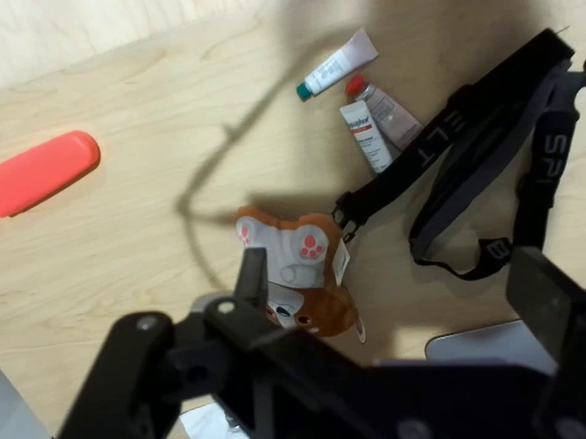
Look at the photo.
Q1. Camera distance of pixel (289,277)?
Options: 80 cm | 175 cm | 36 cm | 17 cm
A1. 36 cm

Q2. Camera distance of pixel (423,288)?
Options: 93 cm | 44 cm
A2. 44 cm

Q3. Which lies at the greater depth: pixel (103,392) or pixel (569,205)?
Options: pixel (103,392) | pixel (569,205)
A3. pixel (569,205)

